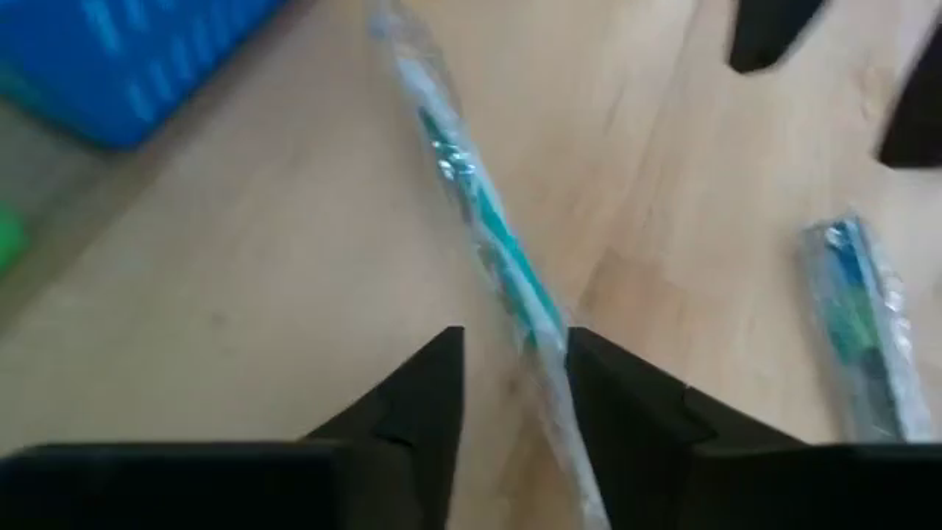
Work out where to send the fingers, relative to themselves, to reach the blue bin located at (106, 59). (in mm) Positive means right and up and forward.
-81, 62, 2
